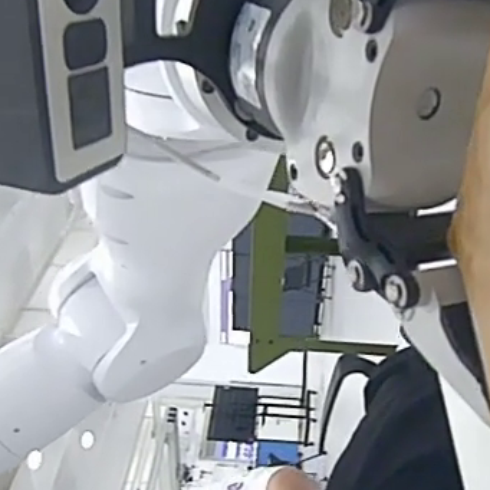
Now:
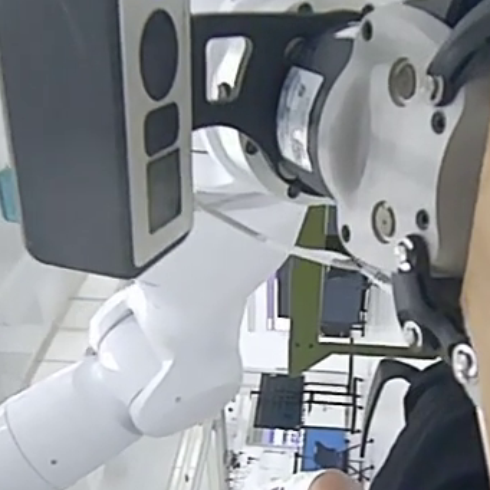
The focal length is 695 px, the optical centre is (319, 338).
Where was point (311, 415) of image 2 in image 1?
[264, 428]
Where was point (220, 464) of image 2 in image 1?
[172, 478]
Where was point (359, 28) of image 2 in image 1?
moved
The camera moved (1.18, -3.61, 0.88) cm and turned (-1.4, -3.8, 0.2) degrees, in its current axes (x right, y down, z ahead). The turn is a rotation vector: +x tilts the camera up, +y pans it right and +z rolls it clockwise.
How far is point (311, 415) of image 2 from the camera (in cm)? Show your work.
Match in image 1: (264, 428)
Lens distortion: small
Without the rotation = (264, 428) rotated by (1.4, 3.8, -0.2) degrees = (311, 411)
Disparity in y = 411 - 415 = -4 px, too small to triangulate
Depth ~ 585.4 cm
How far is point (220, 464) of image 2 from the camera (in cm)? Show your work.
Match in image 1: (172, 478)
Lens distortion: small
Without the rotation = (172, 478) rotated by (1.4, 3.8, -0.2) degrees = (221, 459)
Disparity in y = 459 - 464 = -5 px, too small to triangulate
Depth ~ 612.3 cm
